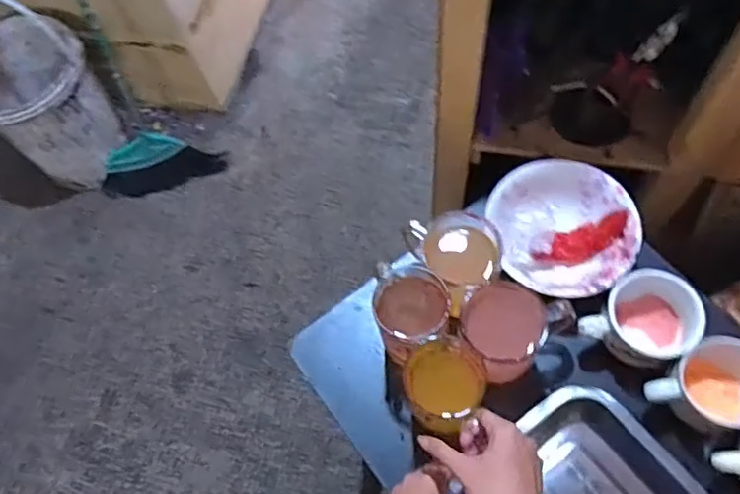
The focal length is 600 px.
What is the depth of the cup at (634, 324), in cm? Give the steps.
Endpoints: (686, 281), (613, 356)
True size ≈ 10.6 cm
Apparent size = √((686 - 613)² + (356 - 281)²) = 105 px
Distance = focal length × true size / apparent size = 600 × 10.6 / 105 = 60.6 cm
